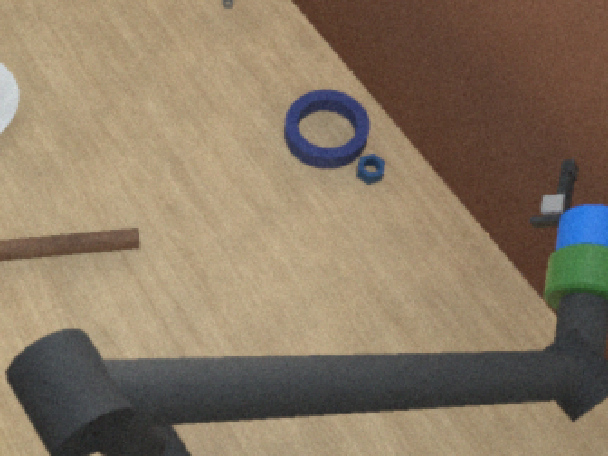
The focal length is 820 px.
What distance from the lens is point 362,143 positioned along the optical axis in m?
1.054

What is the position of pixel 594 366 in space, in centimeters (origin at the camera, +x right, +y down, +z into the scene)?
(24.8, 11.9, 71.9)

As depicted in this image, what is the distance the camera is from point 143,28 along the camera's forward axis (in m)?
1.161

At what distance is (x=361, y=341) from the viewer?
3.090 feet

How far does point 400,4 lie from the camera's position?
1248 millimetres

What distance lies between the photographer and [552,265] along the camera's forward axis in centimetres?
78.2

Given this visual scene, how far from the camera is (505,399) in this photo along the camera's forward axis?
675 mm

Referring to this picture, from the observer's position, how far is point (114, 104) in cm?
109.0

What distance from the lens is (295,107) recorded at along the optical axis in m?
1.076

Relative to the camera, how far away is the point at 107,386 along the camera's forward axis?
0.477 metres
